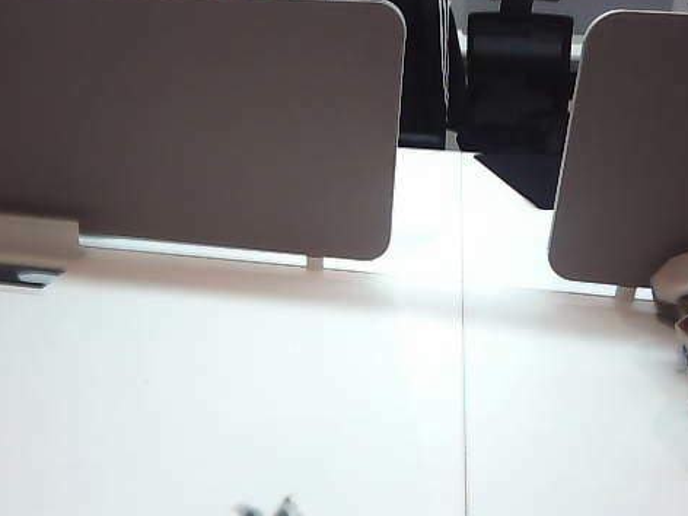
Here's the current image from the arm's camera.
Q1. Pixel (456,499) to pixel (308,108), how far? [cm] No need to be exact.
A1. 49 cm.

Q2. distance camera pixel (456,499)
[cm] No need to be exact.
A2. 52 cm.

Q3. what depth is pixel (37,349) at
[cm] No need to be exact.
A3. 69 cm.

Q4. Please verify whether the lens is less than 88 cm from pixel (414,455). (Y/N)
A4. Y.

